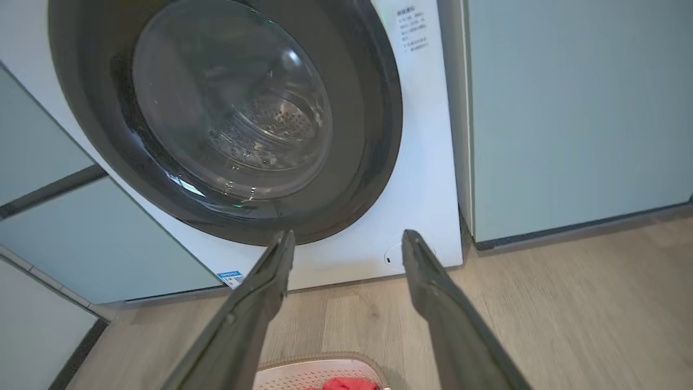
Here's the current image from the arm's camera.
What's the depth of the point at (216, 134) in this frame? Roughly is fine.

Roughly 45 centimeters.

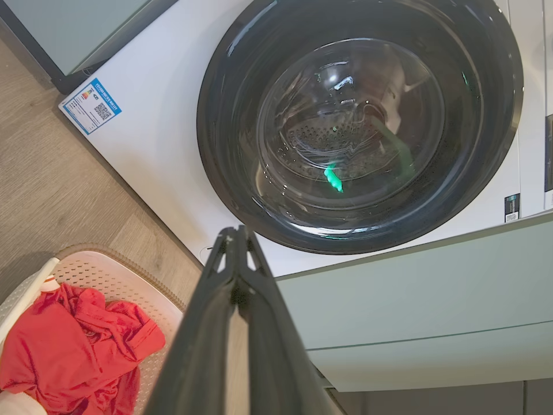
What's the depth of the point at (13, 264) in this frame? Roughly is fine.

Roughly 38 centimeters.

